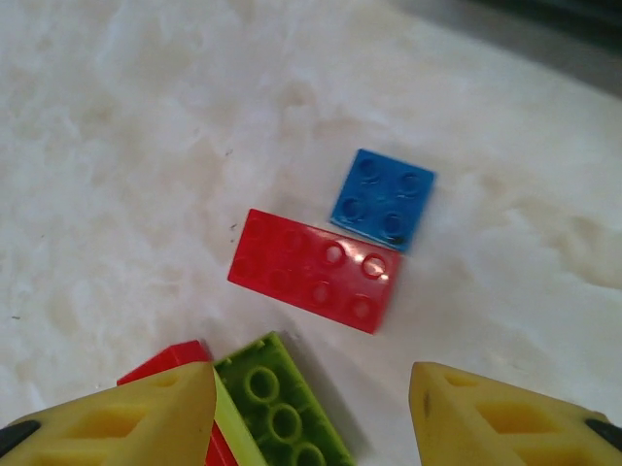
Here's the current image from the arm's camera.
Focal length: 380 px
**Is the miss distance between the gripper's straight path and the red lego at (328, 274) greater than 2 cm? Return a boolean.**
false

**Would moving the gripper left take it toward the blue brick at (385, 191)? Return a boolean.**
false

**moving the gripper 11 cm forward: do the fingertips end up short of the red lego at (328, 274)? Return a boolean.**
false

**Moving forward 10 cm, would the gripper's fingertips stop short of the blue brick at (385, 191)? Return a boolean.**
false

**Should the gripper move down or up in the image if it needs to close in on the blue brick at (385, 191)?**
up

